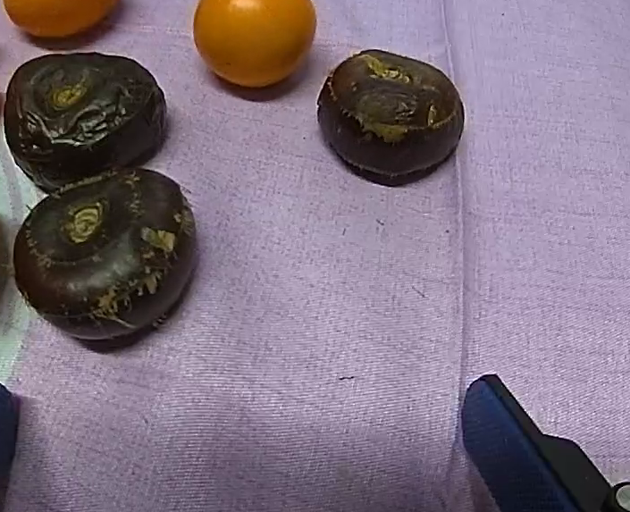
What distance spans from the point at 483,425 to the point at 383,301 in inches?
1.56

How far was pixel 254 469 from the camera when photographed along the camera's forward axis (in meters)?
0.106

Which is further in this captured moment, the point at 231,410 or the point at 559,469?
the point at 231,410

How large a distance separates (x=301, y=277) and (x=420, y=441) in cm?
4.8

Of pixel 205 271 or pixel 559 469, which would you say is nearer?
pixel 559 469

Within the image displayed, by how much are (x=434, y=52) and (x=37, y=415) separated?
0.557 ft

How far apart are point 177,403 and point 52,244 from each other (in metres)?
0.043

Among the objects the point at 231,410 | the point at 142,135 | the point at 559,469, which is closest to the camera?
the point at 559,469

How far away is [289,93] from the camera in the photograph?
0.549ft

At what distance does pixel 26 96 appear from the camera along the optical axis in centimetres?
12.6

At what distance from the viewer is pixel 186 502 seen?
0.100 meters

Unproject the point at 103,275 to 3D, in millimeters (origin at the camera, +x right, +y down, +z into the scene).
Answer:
(-41, 4, 102)

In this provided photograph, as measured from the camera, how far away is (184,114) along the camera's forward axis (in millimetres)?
158

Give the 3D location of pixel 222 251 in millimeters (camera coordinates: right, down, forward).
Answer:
(-23, -1, 133)

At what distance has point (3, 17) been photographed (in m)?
0.181

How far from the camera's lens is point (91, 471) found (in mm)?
100

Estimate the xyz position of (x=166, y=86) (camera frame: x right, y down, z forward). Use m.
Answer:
(-0.046, -0.054, 0.164)

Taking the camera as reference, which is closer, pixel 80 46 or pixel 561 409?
pixel 561 409

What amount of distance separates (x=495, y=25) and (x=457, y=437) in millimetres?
161

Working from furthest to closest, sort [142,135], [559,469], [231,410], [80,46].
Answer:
[80,46], [142,135], [231,410], [559,469]

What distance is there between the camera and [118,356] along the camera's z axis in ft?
0.378

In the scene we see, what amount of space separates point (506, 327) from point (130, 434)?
0.293ft

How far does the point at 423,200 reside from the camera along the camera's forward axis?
0.486 feet
